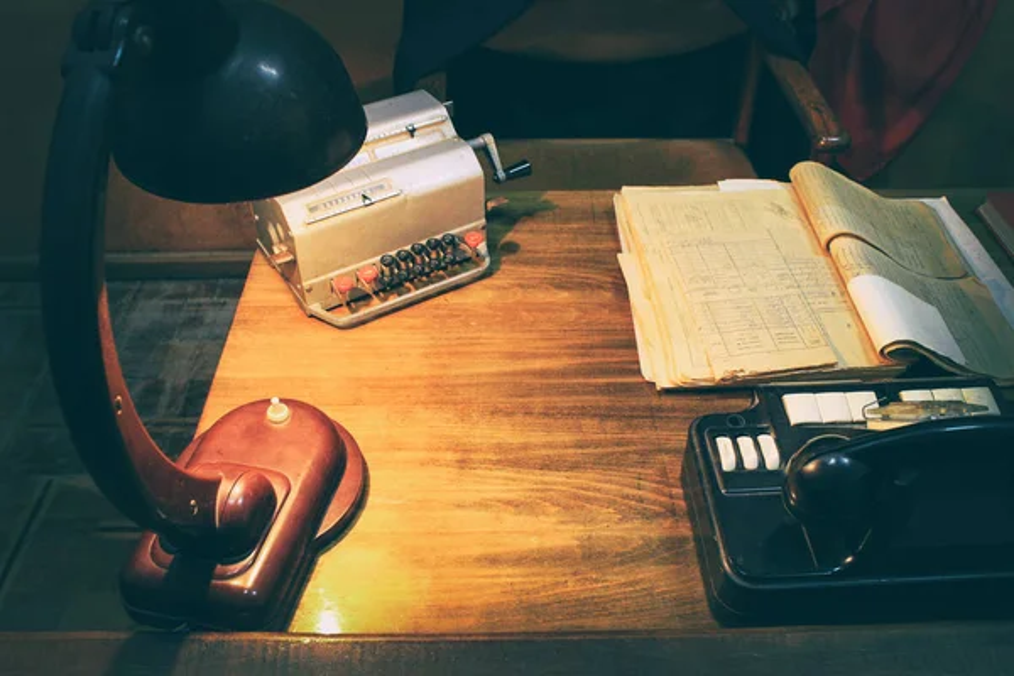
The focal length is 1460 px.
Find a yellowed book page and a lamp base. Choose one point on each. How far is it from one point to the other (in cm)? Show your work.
Yellowed book page: at (747, 279), depth ≈ 149.4 cm
Lamp base: at (286, 543), depth ≈ 122.7 cm
Gap across the image ≈ 49.0 cm
Depth gap = 149.4 − 122.7 = 26.7 cm
Distance = √(gap across the image² + depth gap²) = √(49.0² + 26.7²) = 55.8 cm
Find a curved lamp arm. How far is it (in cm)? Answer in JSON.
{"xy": [90, 327], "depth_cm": 100.6}
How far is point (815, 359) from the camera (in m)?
1.403
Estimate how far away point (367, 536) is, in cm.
129.1
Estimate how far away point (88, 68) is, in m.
0.963
